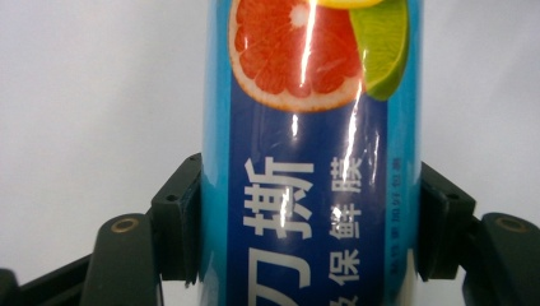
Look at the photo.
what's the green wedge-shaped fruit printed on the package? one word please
lime
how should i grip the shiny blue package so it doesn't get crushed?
gently, from both sides
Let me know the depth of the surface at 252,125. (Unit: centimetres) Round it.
6 centimeters.
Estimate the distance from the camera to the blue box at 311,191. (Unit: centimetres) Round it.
6 centimeters.
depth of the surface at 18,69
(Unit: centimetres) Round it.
19 centimeters.
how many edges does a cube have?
a cube has twelve edges.
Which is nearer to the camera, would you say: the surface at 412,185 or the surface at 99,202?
The surface at 412,185.
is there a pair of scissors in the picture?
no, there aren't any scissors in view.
